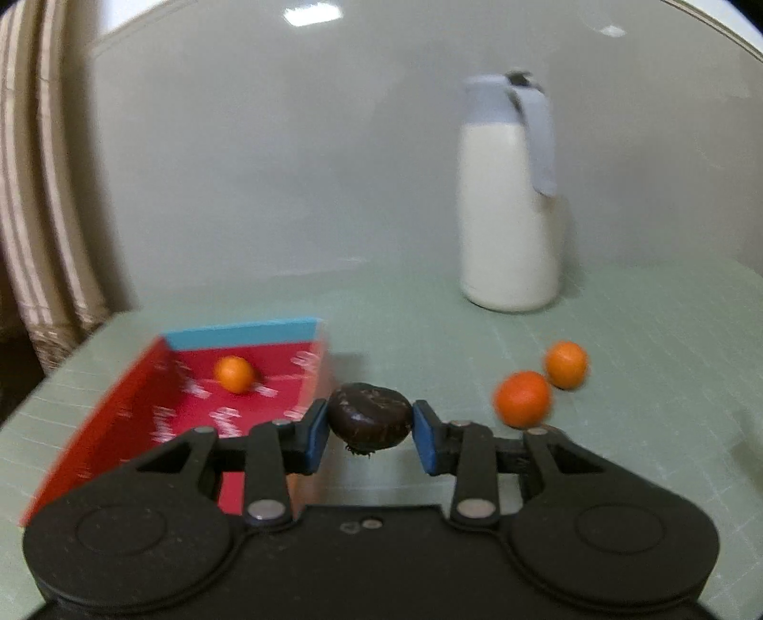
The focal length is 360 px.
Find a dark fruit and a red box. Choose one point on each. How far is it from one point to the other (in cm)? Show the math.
Dark fruit: at (372, 418), depth ≈ 12.3 cm
Red box: at (168, 395), depth ≈ 28.4 cm
Gap in the image plane ≈ 19.3 cm
Depth gap = 28.4 - 12.3 = 16.1 cm
Distance = sqrt(gap in the image plane^2 + depth gap^2) = sqrt(19.3^2 + 16.1^2) = 25.1 cm
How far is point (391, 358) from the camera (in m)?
0.331
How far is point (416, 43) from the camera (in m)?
0.372
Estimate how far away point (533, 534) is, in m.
0.050
